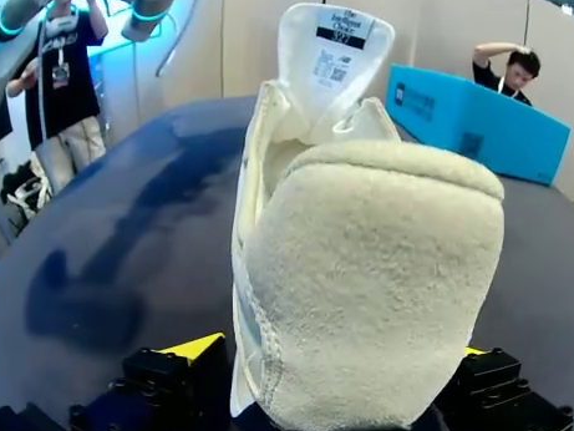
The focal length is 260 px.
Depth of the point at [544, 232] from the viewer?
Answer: 209 millimetres
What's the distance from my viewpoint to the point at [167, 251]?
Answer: 198 millimetres
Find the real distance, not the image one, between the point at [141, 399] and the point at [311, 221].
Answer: 67 millimetres
